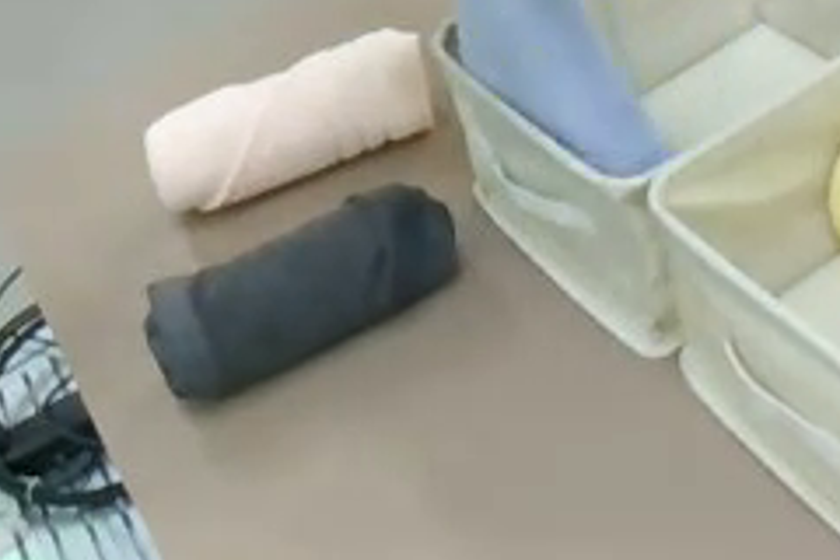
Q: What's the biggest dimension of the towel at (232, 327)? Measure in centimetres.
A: 20.8 cm.
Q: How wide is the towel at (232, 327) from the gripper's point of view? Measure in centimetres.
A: 7.3 cm.
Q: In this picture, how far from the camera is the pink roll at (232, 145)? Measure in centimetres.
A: 90.9 cm.
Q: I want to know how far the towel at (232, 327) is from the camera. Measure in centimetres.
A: 78.0 cm.
